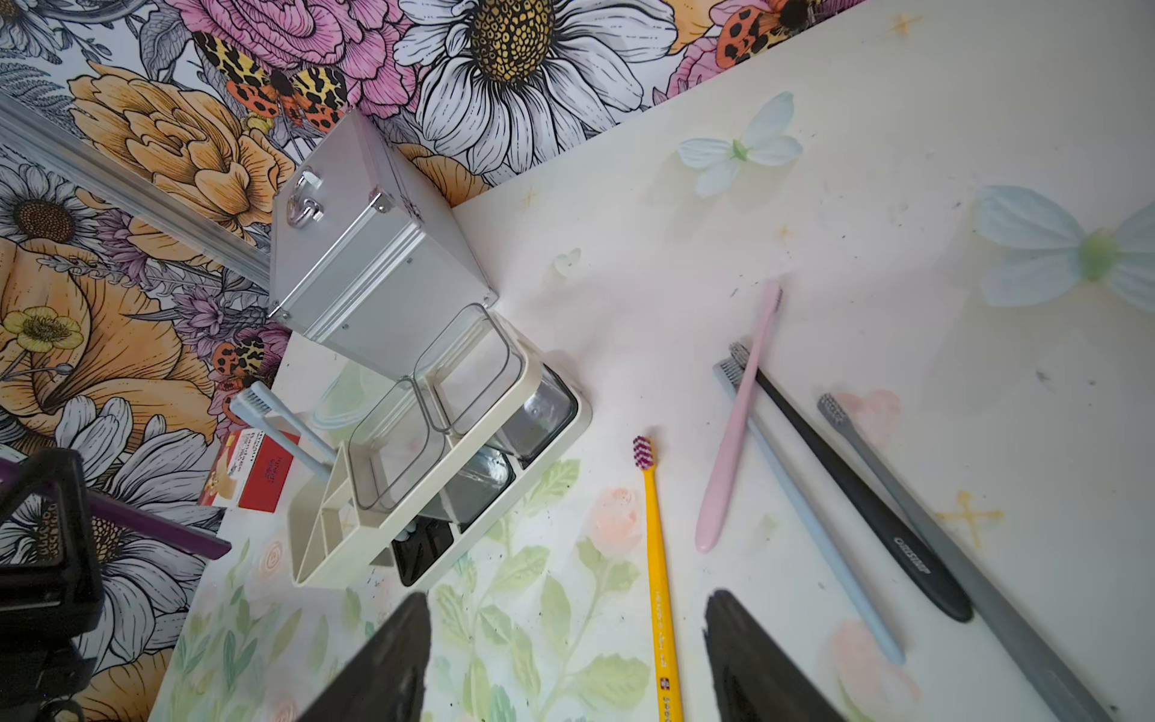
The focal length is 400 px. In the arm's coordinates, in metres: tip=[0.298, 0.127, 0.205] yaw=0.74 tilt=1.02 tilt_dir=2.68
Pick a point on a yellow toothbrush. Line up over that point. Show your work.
Yellow toothbrush: pixel (643, 449)
Where the gripper would land: (733, 599)
Gap right in the picture ~ -0.045 m
Gap up in the picture ~ 0.091 m
Picture right, in the arm's axes = (cos(yaw), sin(yaw)) = (cos(0.74), sin(0.74)) = (0.738, 0.674)
Picture up, in the arm's axes = (-sin(yaw), cos(yaw)) = (-0.674, 0.738)
Move = gap right * picture right + gap up * picture up = -0.045 * (0.738, 0.674) + 0.091 * (-0.674, 0.738) = (-0.095, 0.037) m
New position = tip + move = (0.298, 0.127) + (-0.095, 0.037) = (0.203, 0.164) m
Length of the move = sqrt((-0.095)**2 + 0.037**2) = 0.102 m
Lined up already (within 0.02 m)? 0.102 >= 0.02, so no
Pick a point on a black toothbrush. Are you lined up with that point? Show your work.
Black toothbrush: pixel (900, 539)
Where the gripper would land: (733, 599)
Gap right in the picture ~ 0.091 m
Gap up in the picture ~ 0.029 m
Picture right, in the arm's axes = (cos(yaw), sin(yaw)) = (cos(0.74), sin(0.74)) = (0.738, 0.674)
Picture up, in the arm's axes = (-sin(yaw), cos(yaw)) = (-0.674, 0.738)
Move = gap right * picture right + gap up * picture up = 0.091 * (0.738, 0.674) + 0.029 * (-0.674, 0.738) = (0.048, 0.083) m
New position = tip + move = (0.298, 0.127) + (0.048, 0.083) = (0.346, 0.210) m
Length of the move = sqrt(0.048**2 + 0.083**2) = 0.096 m
Lined up (within 0.02 m)? 0.096 >= 0.02, so no
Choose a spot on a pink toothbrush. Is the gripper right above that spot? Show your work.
Pink toothbrush: pixel (716, 502)
Where the gripper would land: (733, 599)
Gap right in the picture ~ -0.002 m
Gap up in the picture ~ 0.054 m
Picture right, in the arm's axes = (cos(yaw), sin(yaw)) = (cos(0.74), sin(0.74)) = (0.738, 0.674)
Picture up, in the arm's axes = (-sin(yaw), cos(yaw)) = (-0.674, 0.738)
Move = gap right * picture right + gap up * picture up = -0.002 * (0.738, 0.674) + 0.054 * (-0.674, 0.738) = (-0.038, 0.039) m
New position = tip + move = (0.298, 0.127) + (-0.038, 0.039) = (0.260, 0.166) m
Length of the move = sqrt((-0.038)**2 + 0.039**2) = 0.054 m
Lined up (within 0.02 m)? 0.054 >= 0.02, so no
